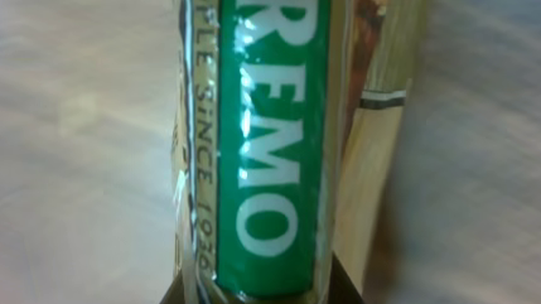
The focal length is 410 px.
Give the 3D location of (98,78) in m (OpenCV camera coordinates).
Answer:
(-0.067, -0.028, 0.155)

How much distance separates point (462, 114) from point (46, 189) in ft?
0.59

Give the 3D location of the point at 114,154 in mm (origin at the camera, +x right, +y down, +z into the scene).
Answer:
(-66, 1, 170)

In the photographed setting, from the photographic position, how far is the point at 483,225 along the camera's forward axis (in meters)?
0.14

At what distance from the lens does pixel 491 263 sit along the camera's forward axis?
5.58 inches

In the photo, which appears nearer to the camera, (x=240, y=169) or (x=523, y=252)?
(x=240, y=169)

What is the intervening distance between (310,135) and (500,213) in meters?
0.11

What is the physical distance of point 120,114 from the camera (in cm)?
16.0

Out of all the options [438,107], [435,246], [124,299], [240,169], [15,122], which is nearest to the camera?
[240,169]

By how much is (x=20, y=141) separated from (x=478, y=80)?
7.36 inches

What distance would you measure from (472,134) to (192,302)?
0.10 metres

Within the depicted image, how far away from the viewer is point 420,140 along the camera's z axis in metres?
0.13

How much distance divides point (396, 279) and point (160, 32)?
0.12m

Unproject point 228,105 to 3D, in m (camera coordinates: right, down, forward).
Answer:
(-0.005, -0.006, 0.048)

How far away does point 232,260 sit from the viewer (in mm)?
52

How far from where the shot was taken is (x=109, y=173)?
0.18 meters

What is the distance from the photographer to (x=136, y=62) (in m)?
0.15

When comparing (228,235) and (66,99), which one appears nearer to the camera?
(228,235)

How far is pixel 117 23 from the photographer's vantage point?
0.468 ft

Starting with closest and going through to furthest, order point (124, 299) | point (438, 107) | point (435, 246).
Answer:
point (438, 107), point (435, 246), point (124, 299)

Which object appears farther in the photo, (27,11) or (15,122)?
(15,122)

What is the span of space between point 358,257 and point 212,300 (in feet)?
0.34

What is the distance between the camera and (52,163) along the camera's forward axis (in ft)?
0.60
